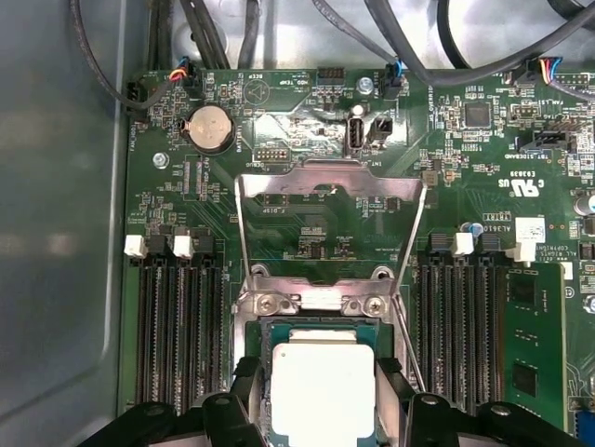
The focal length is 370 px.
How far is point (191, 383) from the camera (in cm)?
16.2
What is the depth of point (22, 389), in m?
0.11
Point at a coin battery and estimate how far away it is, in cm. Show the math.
Position in the image: (210, 127)
Edges: (192, 110), (228, 147)
Apparent size = sqrt((228 - 192)^2 + (147 - 110)^2) = 52 px
Physical size: about 2.3 cm
Distance from the camera = focal length * physical size / apparent size = 370 * 2.3 / 52 = 16.4 cm
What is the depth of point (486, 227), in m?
0.17
